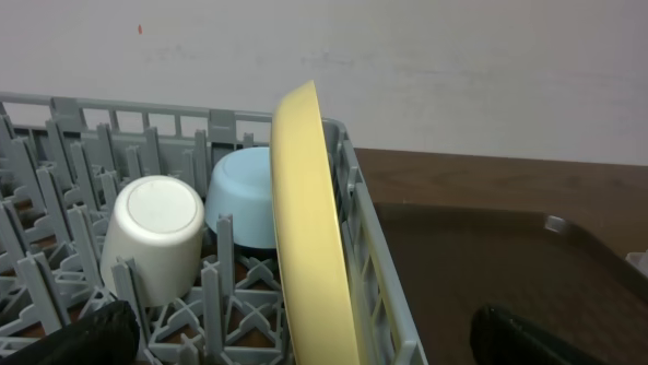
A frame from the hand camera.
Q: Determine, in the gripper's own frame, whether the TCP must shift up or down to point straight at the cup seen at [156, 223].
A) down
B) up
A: A
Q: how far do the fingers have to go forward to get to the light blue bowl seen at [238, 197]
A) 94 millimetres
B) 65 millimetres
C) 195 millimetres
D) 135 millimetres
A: C
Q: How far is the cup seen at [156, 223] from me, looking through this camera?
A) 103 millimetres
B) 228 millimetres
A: B
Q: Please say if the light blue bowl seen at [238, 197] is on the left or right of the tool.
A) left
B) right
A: A
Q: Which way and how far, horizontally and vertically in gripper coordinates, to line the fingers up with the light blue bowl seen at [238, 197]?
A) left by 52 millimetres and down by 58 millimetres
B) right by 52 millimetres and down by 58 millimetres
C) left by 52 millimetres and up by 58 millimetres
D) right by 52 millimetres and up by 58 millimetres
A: A
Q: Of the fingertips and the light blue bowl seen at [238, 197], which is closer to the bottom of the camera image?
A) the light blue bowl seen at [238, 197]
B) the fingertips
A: B
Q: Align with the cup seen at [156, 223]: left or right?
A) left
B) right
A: A
